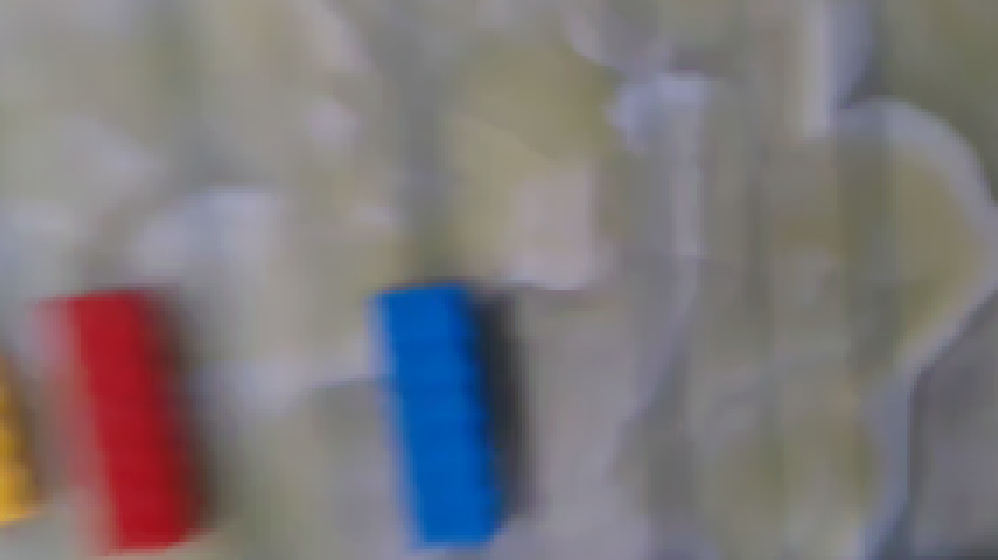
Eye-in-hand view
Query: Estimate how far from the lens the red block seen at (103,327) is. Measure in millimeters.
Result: about 326 mm
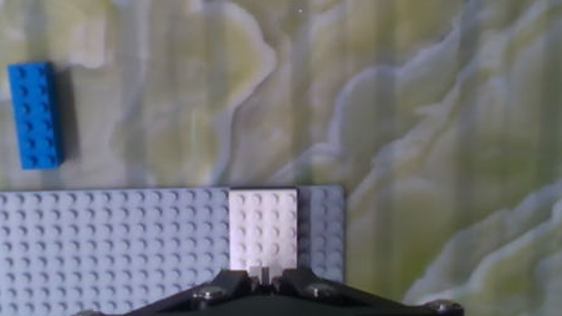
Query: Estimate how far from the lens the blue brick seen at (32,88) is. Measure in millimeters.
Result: about 247 mm
